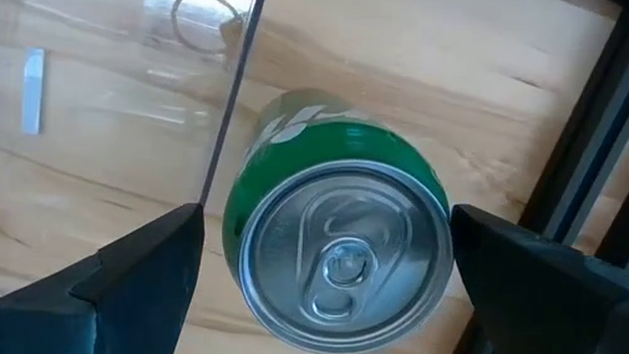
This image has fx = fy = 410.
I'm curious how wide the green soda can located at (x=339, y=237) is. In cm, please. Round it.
6 cm
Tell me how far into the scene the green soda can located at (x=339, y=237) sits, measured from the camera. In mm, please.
104 mm
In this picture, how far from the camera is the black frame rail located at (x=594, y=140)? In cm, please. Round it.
21 cm
